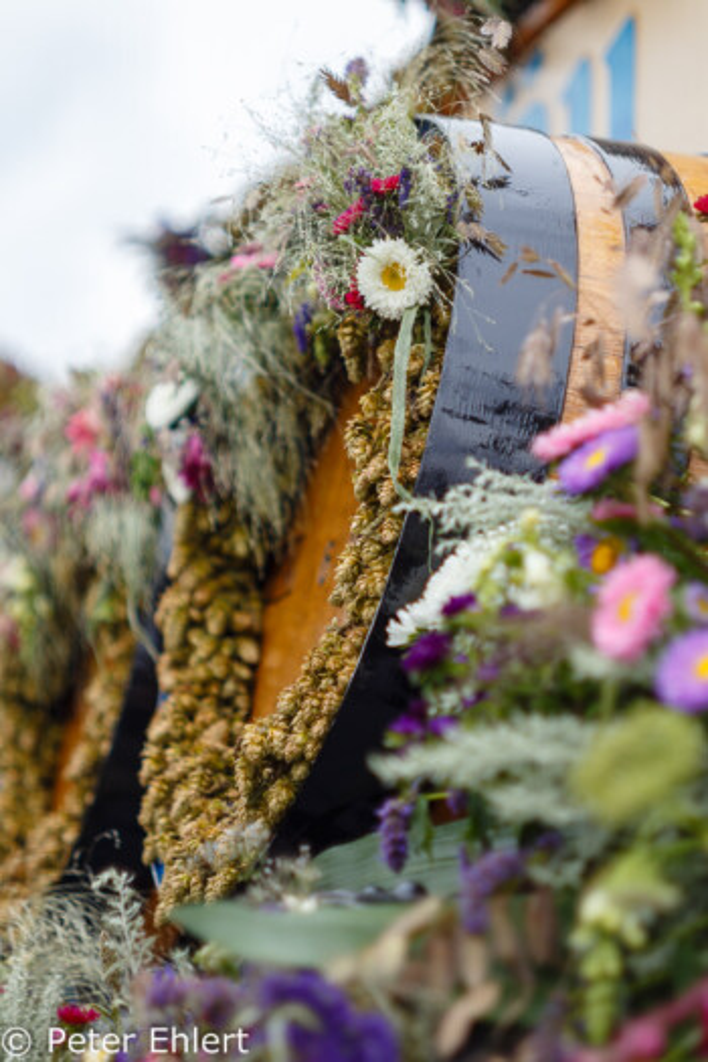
The glossy black band at column 460, row 435 has a depth from the camera of 0.98 m.
The purple flower at column 597, row 460 has a depth from the camera of 0.79 m.
The pink flower at column 591, row 425 has a depth from the camera of 0.81 m.
